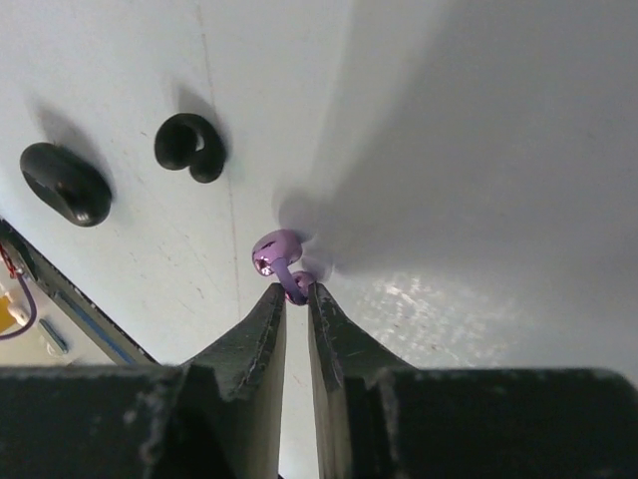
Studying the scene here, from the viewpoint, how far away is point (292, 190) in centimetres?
14.1

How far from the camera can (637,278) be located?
91mm

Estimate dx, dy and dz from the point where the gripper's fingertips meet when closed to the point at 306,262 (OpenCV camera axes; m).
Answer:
(0.003, -0.009, 0.010)

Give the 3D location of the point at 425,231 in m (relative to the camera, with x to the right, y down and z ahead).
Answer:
(0.028, -0.002, 0.117)

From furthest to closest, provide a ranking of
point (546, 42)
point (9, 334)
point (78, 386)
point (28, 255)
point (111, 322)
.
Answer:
point (9, 334) → point (28, 255) → point (111, 322) → point (546, 42) → point (78, 386)

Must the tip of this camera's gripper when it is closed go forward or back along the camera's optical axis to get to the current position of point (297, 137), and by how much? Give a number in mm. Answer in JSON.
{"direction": "back", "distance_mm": 23}

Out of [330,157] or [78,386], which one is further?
[330,157]

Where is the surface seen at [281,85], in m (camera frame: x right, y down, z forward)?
(-0.011, -0.043, 0.119)

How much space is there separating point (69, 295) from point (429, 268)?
475 mm

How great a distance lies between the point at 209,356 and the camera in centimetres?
8.1

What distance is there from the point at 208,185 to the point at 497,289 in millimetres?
112

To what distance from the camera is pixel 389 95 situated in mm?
101

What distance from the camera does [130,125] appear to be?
182 mm

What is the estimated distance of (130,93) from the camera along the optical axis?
0.552 feet

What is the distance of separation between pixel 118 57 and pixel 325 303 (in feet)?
0.41

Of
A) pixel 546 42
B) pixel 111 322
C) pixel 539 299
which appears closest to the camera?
pixel 546 42

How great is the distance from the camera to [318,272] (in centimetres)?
15.8

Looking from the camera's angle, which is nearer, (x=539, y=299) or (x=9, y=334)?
(x=539, y=299)

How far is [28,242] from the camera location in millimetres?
464

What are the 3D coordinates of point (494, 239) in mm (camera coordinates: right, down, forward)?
(43, 0, 106)

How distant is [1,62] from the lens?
23.1 centimetres

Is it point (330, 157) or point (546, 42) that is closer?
point (546, 42)

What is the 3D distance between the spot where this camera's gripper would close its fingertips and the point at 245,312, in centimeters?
7.4

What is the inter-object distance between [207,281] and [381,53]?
0.16m

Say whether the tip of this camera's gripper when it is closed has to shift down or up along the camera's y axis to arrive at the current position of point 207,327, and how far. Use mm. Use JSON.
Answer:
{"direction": "down", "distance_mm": 37}

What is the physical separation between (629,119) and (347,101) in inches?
2.32

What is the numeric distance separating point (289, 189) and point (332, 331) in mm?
60
